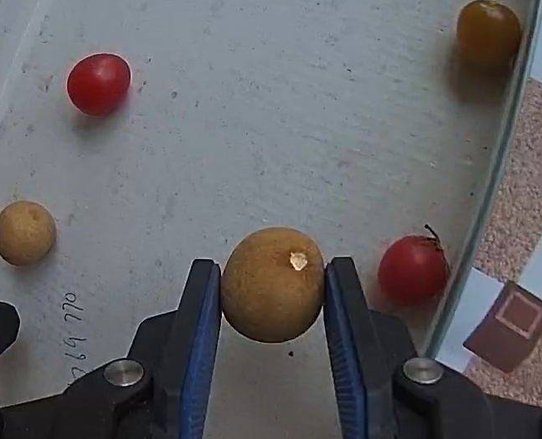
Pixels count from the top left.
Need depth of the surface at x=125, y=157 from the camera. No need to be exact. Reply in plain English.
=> From the lens, the surface at x=125, y=157 is about 18 cm away.
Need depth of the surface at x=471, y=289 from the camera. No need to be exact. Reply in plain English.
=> From the lens, the surface at x=471, y=289 is about 15 cm away.
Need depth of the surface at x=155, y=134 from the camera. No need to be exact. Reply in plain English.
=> From the lens, the surface at x=155, y=134 is about 18 cm away.
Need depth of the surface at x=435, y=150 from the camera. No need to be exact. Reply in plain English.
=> From the lens, the surface at x=435, y=150 is about 15 cm away.
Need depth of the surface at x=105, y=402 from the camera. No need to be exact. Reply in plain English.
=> From the lens, the surface at x=105, y=402 is about 7 cm away.
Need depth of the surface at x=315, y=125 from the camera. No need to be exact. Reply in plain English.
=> From the lens, the surface at x=315, y=125 is about 16 cm away.
